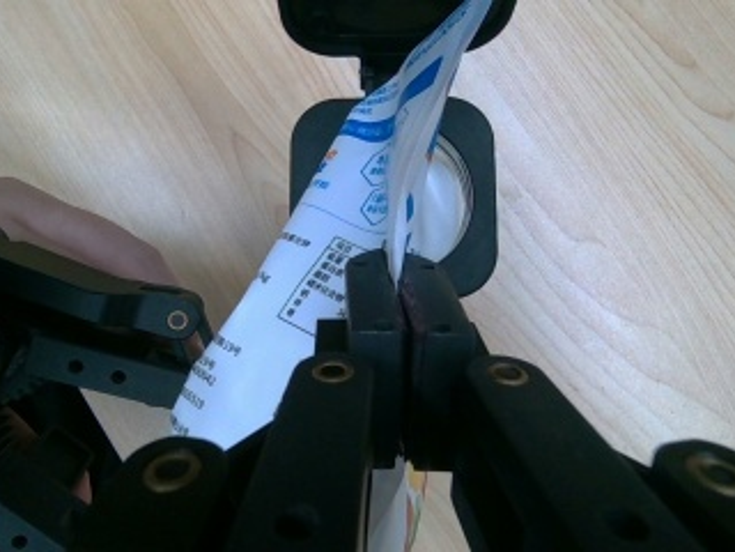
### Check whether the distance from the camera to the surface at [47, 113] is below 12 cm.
nope

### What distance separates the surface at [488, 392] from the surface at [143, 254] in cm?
From the surface at [488, 392] to the surface at [143, 254] it is 12.6 cm.

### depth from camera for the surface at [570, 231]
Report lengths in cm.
By my estimate, the surface at [570, 231] is 26.0 cm from the camera.

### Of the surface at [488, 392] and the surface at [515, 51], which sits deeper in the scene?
Of the two, the surface at [488, 392] and the surface at [515, 51], the farther is the surface at [515, 51].

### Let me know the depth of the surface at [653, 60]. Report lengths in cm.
The z-distance from the camera to the surface at [653, 60] is 26.7 cm.

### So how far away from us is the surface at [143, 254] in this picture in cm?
The camera is separated from the surface at [143, 254] by 15.7 cm.

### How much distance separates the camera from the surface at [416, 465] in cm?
By my estimate, the surface at [416, 465] is 8.3 cm from the camera.

